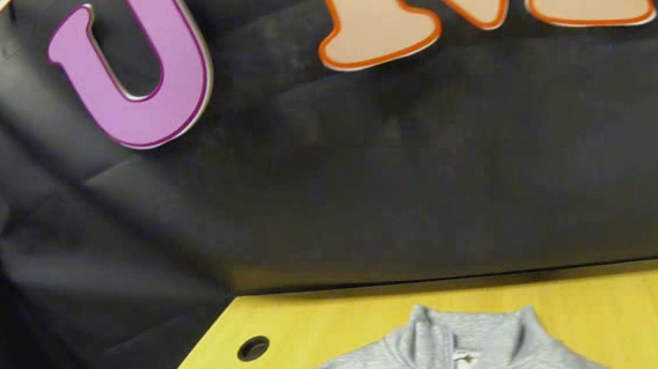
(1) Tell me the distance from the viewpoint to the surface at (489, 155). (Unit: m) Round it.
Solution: 0.39 metres, roughly.
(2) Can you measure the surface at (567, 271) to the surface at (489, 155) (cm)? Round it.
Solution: Best guess: 21 centimetres.
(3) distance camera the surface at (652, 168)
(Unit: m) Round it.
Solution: The depth is 0.30 metres.
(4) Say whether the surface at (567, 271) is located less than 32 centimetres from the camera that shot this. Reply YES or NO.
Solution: NO.
